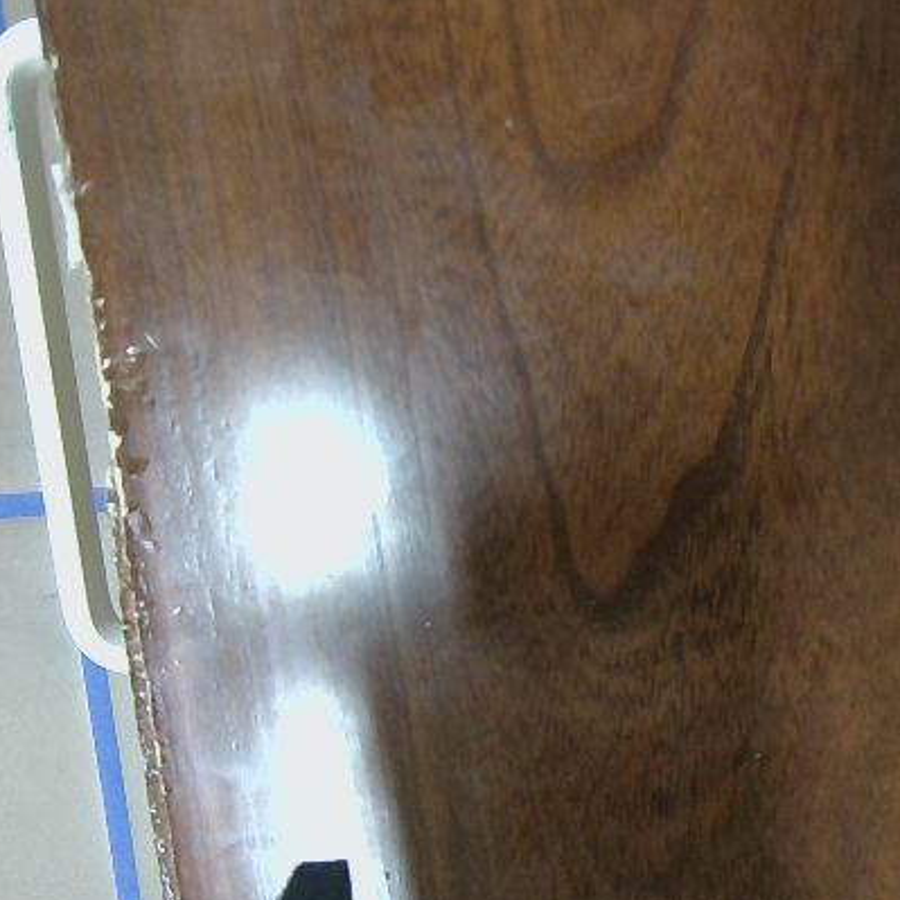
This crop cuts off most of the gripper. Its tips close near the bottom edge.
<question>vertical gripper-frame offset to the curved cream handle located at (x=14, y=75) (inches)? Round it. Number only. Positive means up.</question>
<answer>+6</answer>
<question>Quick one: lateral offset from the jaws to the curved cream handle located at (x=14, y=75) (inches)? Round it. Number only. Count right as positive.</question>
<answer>-6</answer>
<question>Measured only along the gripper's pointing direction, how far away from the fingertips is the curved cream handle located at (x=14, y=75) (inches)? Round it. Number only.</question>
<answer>4</answer>
